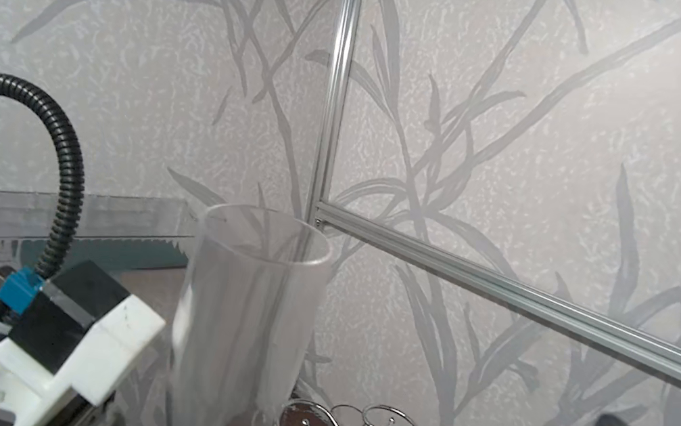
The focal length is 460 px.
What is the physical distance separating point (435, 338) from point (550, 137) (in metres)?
0.385

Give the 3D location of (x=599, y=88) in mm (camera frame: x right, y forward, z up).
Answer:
(373, 632, 168)

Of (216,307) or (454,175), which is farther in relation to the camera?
(454,175)

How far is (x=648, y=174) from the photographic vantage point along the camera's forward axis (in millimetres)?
596

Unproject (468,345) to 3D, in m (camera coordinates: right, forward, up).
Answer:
(0.219, 0.793, -0.209)

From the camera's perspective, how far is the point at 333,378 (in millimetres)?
1016

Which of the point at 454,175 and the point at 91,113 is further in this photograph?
the point at 454,175

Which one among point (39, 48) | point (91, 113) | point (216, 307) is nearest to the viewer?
point (216, 307)

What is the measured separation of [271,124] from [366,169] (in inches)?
8.32

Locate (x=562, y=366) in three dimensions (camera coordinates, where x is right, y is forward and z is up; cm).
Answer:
(33.0, 68.6, -21.0)

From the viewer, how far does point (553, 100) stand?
677 mm

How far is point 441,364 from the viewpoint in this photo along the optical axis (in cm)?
83.1

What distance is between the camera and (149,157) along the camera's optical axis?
2.476ft

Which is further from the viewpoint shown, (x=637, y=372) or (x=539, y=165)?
(x=539, y=165)

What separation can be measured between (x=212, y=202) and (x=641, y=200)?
2.275 feet

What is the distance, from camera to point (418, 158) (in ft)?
2.800

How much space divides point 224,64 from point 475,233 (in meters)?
0.517

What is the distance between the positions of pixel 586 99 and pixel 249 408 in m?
0.644

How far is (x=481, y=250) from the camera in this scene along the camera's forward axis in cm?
77.0

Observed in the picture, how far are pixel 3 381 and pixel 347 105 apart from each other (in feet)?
2.744

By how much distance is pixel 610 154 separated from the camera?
2.057 feet

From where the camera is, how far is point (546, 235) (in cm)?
69.4

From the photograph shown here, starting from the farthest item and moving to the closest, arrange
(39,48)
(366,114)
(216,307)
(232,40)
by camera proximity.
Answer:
(366,114) → (232,40) → (39,48) → (216,307)
